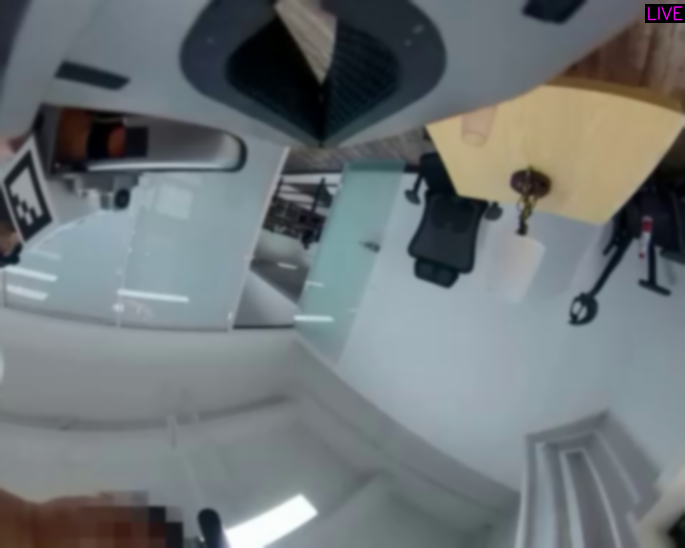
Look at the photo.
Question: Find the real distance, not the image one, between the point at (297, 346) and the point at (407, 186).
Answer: 2.41 metres

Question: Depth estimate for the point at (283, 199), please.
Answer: 3.79 metres

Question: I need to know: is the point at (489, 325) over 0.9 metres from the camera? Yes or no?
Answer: yes

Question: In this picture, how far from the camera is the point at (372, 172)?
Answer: 2.37 metres

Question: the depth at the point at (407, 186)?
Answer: 2.10 metres

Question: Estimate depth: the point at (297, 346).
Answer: 2.89 metres

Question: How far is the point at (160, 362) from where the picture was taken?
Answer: 1.66 metres

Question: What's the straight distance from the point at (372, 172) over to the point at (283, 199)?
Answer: 2.04 metres

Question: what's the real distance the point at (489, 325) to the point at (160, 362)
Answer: 2.92 metres

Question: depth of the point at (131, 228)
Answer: 1.24 metres

